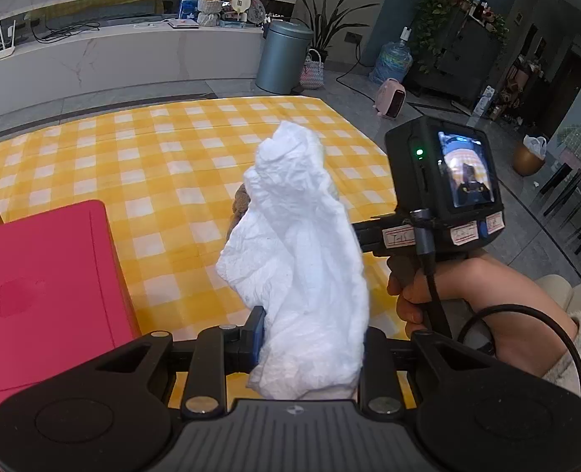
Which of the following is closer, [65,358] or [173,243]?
[65,358]

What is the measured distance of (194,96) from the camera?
4.390 ft

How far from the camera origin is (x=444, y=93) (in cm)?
257.7

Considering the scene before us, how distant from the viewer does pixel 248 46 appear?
145.7 centimetres

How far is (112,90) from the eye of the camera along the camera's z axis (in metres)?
1.24

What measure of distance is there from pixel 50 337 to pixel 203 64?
1.65m

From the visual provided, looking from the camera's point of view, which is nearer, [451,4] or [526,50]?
[451,4]

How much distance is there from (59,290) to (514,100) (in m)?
4.67

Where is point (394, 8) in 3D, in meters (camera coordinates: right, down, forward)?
(0.775, -1.724, 1.801)

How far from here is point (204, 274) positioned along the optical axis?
0.895ft

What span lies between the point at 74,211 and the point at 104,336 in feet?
0.27

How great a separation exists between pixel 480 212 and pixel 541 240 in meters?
1.76

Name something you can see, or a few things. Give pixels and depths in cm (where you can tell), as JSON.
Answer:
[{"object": "crumpled white cloth", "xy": [299, 253]}, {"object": "yellow-and-white checked blanket", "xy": [159, 177], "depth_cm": 34.7}]

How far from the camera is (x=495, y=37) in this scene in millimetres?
2073

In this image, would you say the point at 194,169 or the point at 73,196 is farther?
the point at 194,169

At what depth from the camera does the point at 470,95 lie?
2576 millimetres

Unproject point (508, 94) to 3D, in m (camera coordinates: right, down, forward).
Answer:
(2.736, -1.795, 2.937)

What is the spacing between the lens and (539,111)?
3.14m
